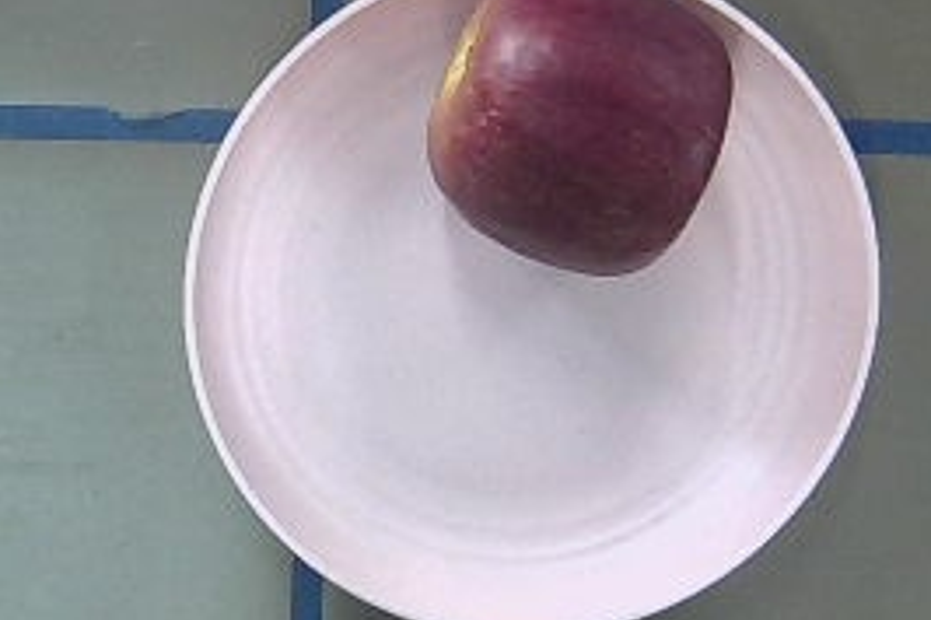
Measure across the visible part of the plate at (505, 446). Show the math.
Physical size ≈ 19.6 cm
Edge pixels: (187, 292), (876, 292)
Size in the image = 876 - 187 = 689 px
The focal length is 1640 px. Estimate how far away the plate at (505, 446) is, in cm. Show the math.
Depth = focal length * physical size / size in the image = 1640 * 19.6 / 689 = 46.7 cm
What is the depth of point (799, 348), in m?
0.477
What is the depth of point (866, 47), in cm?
48.0
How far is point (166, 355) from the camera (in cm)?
49.9
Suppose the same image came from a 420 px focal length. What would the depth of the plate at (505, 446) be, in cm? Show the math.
Depth = focal length * physical size / size in the image = 420 * 19.6 / 689 = 11.9 cm
